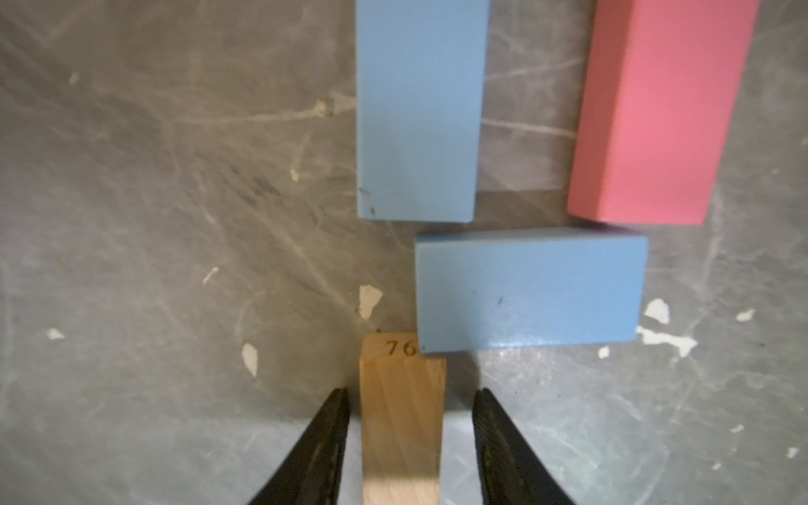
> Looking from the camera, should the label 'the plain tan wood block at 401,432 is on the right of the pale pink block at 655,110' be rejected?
yes
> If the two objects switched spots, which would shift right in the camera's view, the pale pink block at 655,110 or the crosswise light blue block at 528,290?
the crosswise light blue block
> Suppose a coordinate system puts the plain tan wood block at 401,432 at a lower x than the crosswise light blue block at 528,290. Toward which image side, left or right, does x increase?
right
